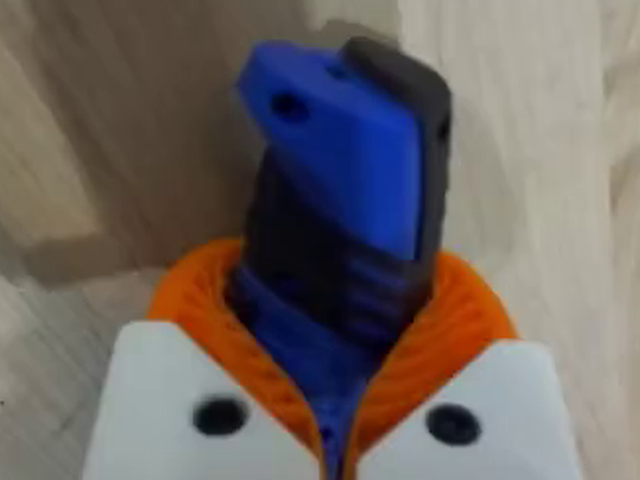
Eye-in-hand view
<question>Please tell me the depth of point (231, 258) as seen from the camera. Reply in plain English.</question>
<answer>From where the picture was taken, point (231, 258) is about 178 mm away.</answer>
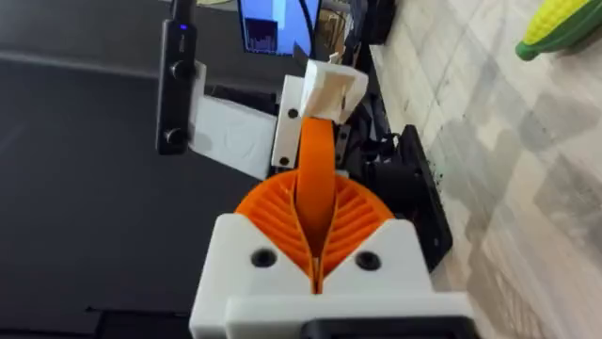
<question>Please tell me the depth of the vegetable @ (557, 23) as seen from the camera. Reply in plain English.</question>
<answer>From where the picture was taken, the vegetable @ (557, 23) is about 213 mm away.</answer>
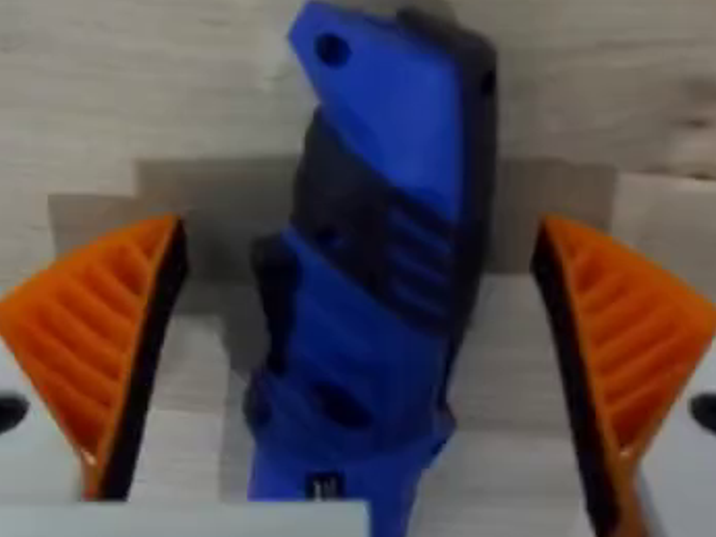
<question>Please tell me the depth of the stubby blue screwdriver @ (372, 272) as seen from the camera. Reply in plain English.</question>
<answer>From where the picture was taken, the stubby blue screwdriver @ (372, 272) is about 174 mm away.</answer>
